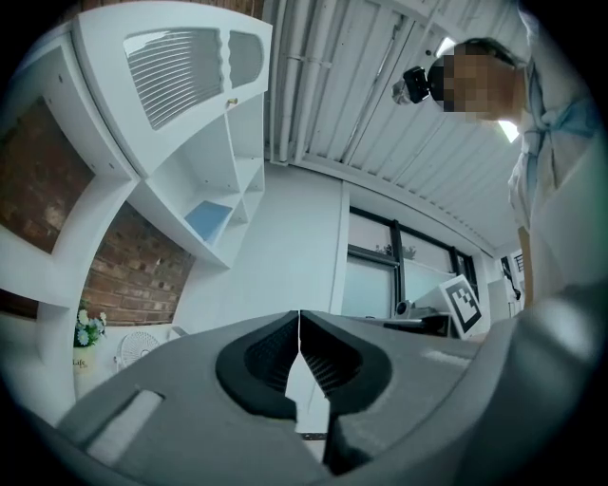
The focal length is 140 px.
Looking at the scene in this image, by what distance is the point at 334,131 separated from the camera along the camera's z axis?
1.41 metres

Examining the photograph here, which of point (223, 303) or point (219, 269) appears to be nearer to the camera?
point (219, 269)

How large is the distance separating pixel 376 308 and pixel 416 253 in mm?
1267

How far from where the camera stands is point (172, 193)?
47.1 centimetres

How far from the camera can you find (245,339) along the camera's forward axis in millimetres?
65

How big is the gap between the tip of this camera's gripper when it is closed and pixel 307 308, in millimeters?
1058

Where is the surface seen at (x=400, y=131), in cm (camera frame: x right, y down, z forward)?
(108.1, -122.8, 117.9)

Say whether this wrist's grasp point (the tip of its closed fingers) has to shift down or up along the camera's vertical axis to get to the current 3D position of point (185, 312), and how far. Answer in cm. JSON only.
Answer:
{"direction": "down", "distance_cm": 35.1}

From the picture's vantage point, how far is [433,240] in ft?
7.25

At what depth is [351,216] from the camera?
1.99 m

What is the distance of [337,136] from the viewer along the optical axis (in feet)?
4.74

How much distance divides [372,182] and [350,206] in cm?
48.0

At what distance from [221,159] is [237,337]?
2.108ft

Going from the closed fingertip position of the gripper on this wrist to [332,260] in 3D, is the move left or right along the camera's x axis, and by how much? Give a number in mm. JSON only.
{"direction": "right", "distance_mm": 252}

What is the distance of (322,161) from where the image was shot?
1.67 meters

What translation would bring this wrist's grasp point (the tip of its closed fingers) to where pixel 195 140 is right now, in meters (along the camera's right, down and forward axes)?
(-0.425, -0.446, 0.296)

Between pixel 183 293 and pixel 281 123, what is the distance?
1.55 meters

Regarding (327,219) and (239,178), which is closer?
(239,178)

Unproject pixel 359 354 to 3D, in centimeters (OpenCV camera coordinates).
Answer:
(2.6, 5.2, 5.3)

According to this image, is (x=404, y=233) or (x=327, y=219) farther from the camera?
(x=404, y=233)

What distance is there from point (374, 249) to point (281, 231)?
1.33 metres

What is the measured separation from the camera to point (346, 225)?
146.8cm

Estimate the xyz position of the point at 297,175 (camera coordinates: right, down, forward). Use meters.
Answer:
(-0.066, -0.808, 1.650)

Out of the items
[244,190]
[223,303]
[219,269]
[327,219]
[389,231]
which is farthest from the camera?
[389,231]

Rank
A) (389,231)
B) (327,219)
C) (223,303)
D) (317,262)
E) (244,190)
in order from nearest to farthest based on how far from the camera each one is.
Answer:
1. (244,190)
2. (223,303)
3. (317,262)
4. (327,219)
5. (389,231)

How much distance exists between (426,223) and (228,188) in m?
2.81

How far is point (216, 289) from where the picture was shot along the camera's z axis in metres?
0.72
